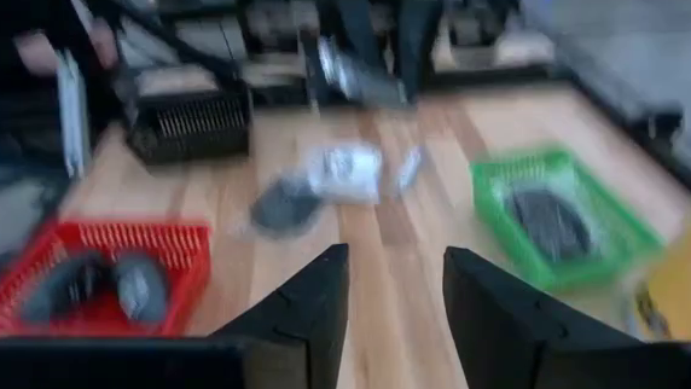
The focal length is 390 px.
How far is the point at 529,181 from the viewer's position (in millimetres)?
406

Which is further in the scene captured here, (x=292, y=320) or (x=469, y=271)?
(x=469, y=271)

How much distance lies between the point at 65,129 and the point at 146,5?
0.456 m

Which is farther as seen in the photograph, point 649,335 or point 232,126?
point 232,126

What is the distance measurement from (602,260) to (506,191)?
0.350 ft

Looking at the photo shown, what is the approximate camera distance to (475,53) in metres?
0.302

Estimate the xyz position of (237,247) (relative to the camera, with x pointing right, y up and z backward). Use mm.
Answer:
(-112, -55, -414)

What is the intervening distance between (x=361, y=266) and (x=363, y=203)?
8.9 cm

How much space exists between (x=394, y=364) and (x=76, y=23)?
1.807ft

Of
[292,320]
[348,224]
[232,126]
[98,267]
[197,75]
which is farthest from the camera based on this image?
[197,75]

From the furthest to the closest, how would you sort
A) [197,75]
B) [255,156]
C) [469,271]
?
[197,75]
[255,156]
[469,271]

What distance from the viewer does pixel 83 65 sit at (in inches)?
21.00

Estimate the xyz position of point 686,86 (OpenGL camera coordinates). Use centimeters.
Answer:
(213.4, 67.6, -234.9)

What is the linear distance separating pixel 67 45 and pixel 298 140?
1.050 ft

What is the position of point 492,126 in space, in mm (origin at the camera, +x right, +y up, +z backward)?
(213, 99, -560)

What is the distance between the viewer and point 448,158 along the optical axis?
0.509 meters

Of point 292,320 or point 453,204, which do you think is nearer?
point 292,320

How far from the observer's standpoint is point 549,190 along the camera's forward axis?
38.8 cm

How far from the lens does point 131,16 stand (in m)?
0.500

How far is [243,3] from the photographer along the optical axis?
9.74 inches

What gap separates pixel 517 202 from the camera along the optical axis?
1.238 ft

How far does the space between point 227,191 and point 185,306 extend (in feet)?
0.594

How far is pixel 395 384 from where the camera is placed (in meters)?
0.302
